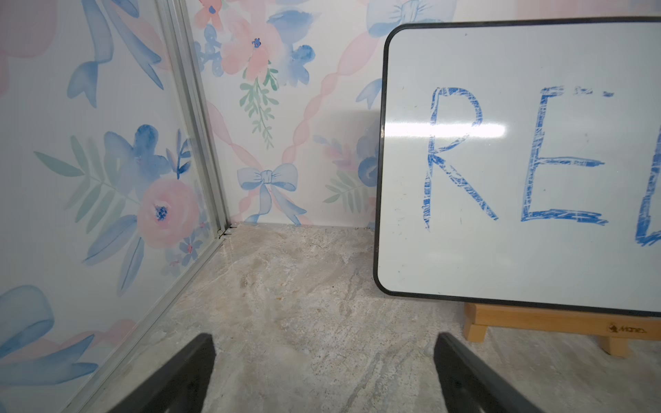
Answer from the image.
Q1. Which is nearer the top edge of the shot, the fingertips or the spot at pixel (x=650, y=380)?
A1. the fingertips

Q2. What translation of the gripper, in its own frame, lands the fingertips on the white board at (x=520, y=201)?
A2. 22.2 centimetres right, 2.2 centimetres down, 17.7 centimetres forward

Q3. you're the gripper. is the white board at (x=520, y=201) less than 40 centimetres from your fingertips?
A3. yep

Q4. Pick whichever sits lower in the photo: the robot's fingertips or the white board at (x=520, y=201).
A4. the robot's fingertips

